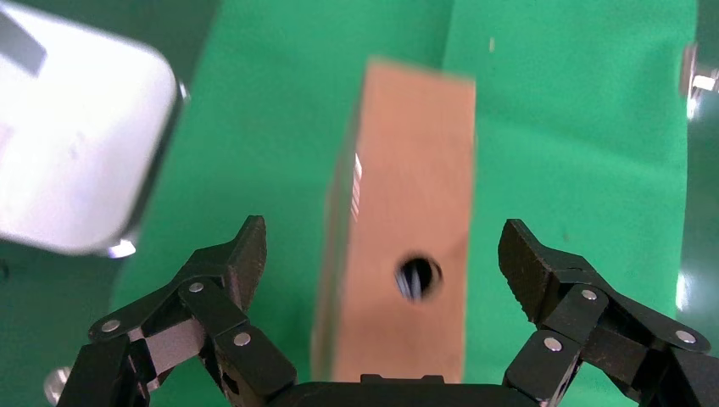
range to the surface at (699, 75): 49.0 centimeters
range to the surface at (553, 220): 43.6 centimeters
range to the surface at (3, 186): 41.9 centimeters
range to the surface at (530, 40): 48.2 centimeters
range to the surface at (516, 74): 47.2 centimeters
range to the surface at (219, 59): 45.0 centimeters
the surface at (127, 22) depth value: 46.8 centimeters
